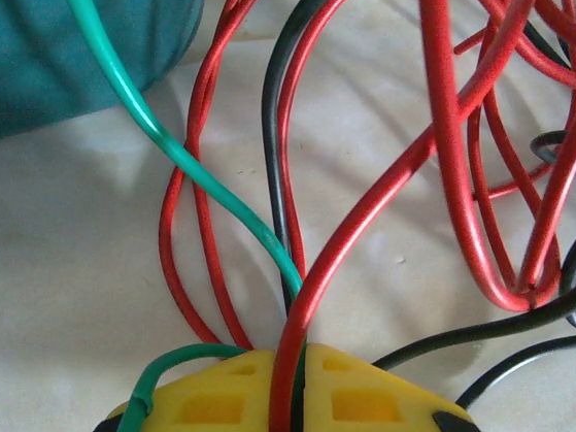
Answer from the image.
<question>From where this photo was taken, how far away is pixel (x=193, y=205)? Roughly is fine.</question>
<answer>11 cm</answer>
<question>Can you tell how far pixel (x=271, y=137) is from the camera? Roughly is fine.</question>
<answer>11 cm</answer>
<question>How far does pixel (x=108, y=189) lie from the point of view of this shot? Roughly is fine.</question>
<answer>11 cm</answer>
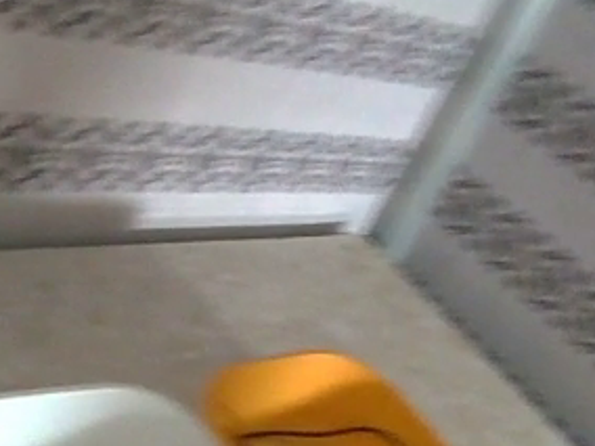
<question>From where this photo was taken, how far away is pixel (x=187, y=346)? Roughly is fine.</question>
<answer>62 cm</answer>
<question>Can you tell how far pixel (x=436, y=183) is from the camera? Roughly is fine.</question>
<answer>91 cm</answer>
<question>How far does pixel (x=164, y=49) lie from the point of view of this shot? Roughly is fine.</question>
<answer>63 cm</answer>
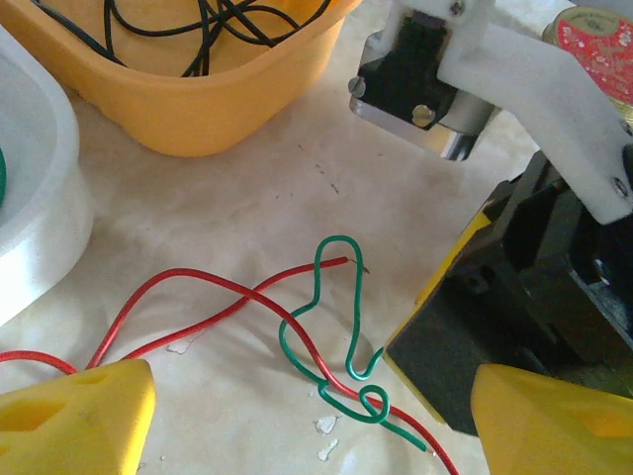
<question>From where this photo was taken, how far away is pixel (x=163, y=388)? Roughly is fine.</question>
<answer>16 cm</answer>
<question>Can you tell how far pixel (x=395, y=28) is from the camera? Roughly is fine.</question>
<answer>10 cm</answer>
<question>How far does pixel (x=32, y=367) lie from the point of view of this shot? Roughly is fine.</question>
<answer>16 cm</answer>
